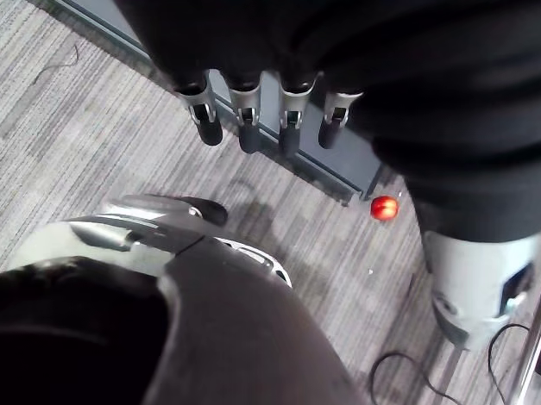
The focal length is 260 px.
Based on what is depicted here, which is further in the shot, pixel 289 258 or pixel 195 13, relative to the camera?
pixel 289 258

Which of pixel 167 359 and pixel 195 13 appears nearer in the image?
pixel 195 13

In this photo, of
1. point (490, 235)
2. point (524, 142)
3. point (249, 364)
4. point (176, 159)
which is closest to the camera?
point (524, 142)

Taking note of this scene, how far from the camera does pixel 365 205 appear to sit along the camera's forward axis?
640 mm

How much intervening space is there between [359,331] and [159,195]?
55.3cm

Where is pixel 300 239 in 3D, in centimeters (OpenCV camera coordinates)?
(7.1, 8.7, 60.5)

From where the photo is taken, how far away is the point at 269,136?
1.554ft

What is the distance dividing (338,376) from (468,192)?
110 mm

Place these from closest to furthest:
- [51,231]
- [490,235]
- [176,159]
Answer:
[490,235], [51,231], [176,159]

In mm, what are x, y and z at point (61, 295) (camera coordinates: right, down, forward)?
(-97, 44, 124)

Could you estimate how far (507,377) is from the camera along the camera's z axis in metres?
0.681

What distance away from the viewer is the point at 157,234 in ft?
0.621

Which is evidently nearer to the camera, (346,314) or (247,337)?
(247,337)

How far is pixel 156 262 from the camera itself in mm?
158

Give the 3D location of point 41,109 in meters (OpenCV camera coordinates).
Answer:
(-0.445, -0.180, 0.535)

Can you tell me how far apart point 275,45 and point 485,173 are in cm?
6.4

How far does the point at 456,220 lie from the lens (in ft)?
0.274

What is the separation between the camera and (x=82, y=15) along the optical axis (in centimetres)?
44.0

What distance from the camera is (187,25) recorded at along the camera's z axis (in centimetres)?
7.2

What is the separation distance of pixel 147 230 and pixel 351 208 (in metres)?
0.525

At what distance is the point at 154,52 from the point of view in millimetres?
85

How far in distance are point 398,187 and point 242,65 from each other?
0.664 metres

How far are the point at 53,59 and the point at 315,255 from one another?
0.676 metres
